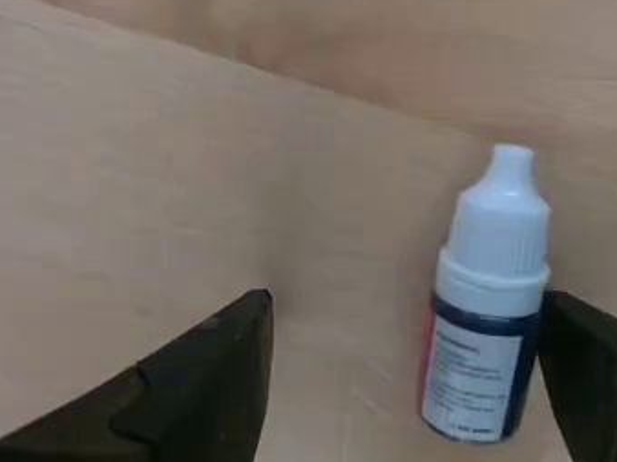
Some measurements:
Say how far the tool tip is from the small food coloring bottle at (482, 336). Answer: Distance is 1.8 cm.
